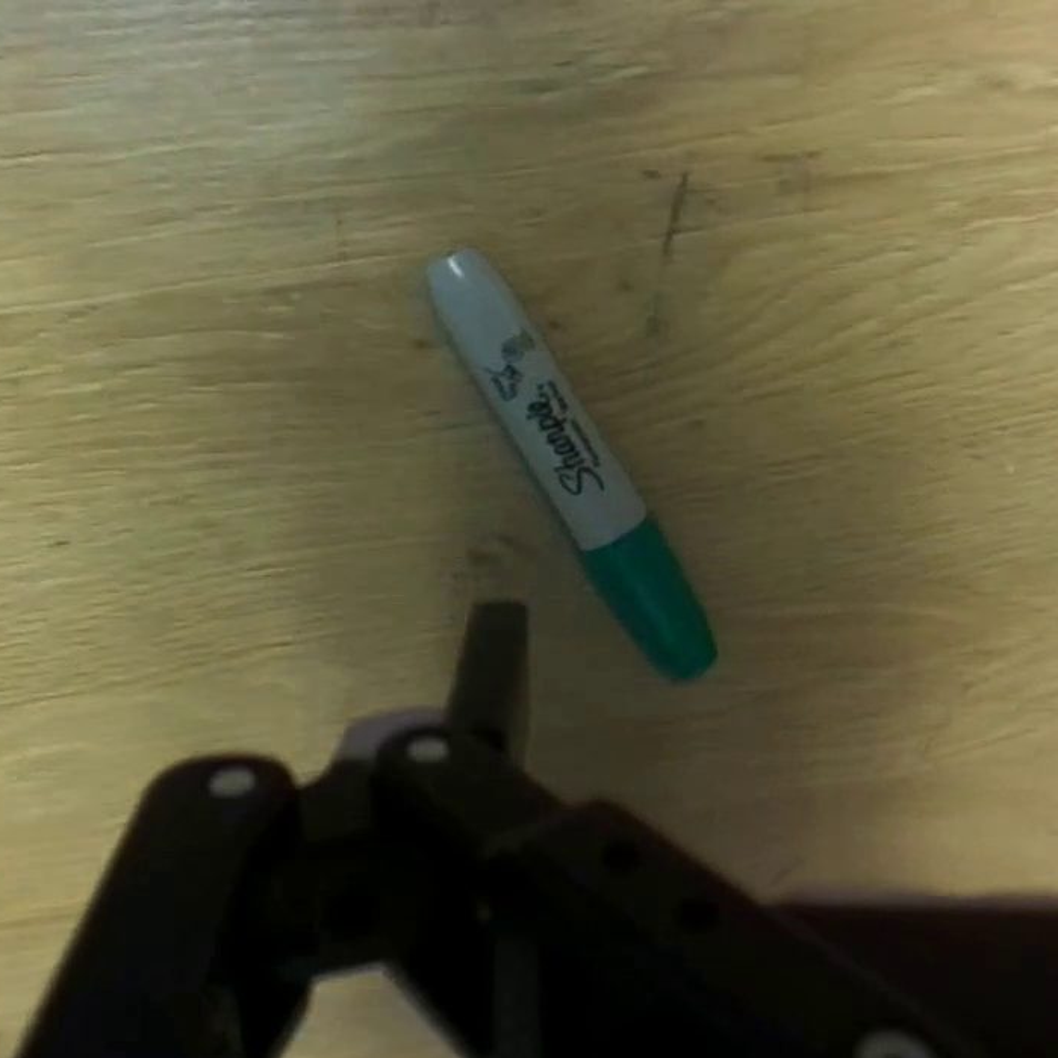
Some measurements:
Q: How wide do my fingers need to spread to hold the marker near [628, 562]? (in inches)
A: 0.9
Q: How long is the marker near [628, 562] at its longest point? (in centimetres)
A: 13.9
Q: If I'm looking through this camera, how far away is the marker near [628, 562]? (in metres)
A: 0.314
